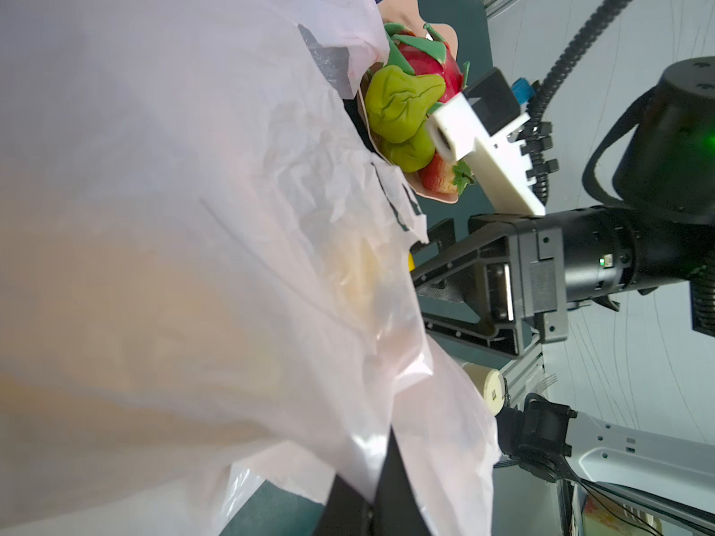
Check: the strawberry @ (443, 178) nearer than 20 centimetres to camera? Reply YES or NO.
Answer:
NO
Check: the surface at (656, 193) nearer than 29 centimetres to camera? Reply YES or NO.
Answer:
YES
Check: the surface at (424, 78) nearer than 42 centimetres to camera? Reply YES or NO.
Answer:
YES
